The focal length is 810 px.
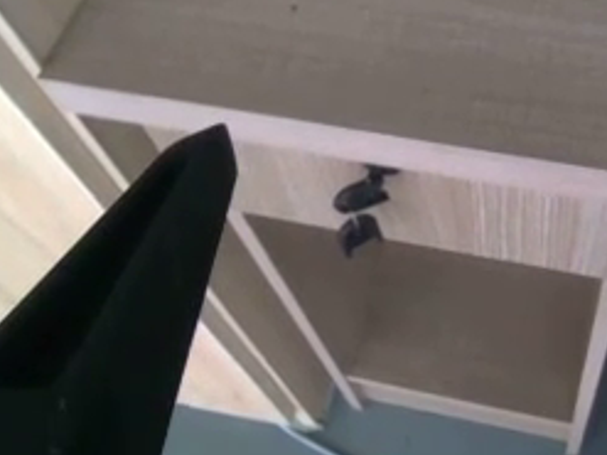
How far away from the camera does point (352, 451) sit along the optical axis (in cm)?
105.5

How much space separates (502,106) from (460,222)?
0.359 ft

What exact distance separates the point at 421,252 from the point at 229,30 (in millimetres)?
617

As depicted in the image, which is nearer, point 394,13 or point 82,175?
point 394,13

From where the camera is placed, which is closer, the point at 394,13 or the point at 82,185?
the point at 394,13

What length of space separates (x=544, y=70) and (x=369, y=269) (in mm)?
618

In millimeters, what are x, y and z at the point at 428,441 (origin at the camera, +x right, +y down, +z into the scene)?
(165, 277, 1036)

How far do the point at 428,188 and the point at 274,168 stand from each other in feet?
0.318

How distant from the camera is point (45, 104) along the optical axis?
0.474 m

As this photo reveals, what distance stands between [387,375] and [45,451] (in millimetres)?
898

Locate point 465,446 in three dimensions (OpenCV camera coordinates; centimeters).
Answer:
(21.0, 28.2, 102.0)

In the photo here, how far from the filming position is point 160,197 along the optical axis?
0.115 meters

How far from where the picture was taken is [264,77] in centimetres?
42.2

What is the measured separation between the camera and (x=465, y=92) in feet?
1.282

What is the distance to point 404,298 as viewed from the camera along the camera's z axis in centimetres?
99.6

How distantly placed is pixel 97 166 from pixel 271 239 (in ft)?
0.609

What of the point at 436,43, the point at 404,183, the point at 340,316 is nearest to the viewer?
the point at 436,43

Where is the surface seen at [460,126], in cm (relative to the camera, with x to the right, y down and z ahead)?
(7.7, -4.9, 38.1)

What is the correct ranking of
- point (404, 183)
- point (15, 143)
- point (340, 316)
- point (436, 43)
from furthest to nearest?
point (340, 316) > point (15, 143) > point (404, 183) > point (436, 43)

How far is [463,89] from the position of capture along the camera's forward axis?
0.392 m

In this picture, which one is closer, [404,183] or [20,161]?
[404,183]

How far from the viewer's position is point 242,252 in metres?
0.716

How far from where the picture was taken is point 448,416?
104.2 cm
